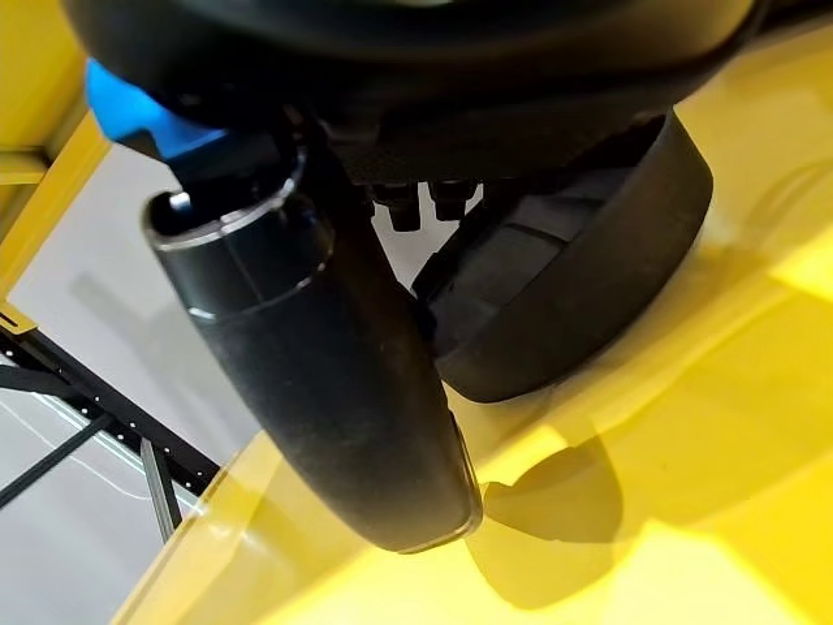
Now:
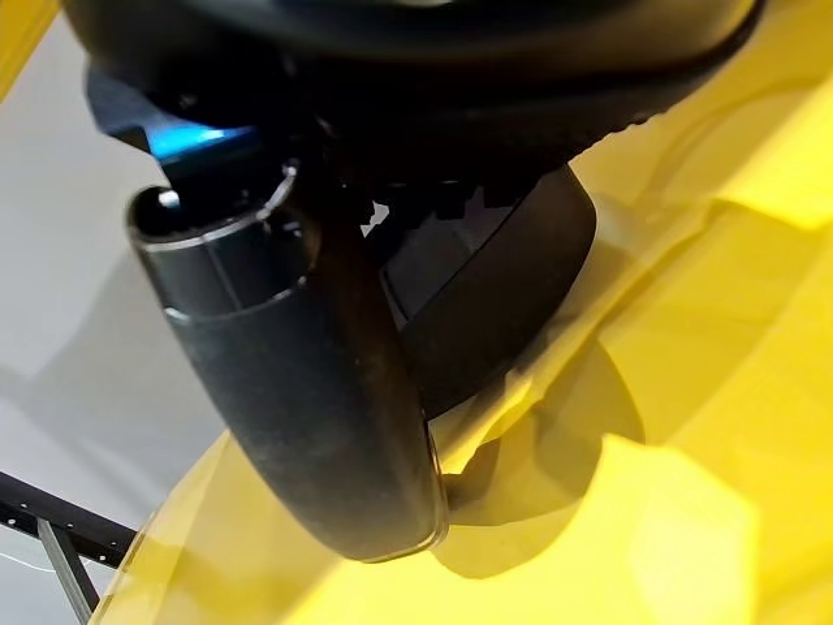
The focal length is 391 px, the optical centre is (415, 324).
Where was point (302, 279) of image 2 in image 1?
on the gripper
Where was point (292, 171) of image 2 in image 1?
on the gripper
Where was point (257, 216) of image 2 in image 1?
on the gripper
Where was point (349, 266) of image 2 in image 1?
on the gripper
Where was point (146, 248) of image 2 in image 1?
on the gripper
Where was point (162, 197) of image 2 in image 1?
on the gripper
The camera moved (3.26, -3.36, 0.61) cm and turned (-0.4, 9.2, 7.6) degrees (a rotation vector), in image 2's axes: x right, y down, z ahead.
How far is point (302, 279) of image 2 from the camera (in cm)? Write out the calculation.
In image 1: it moves with the camera, so can't triangulate
Estimated depth ≈ 5.1 cm
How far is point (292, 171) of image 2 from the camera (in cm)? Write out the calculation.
In image 1: it moves with the camera, so can't triangulate
Estimated depth ≈ 4.8 cm
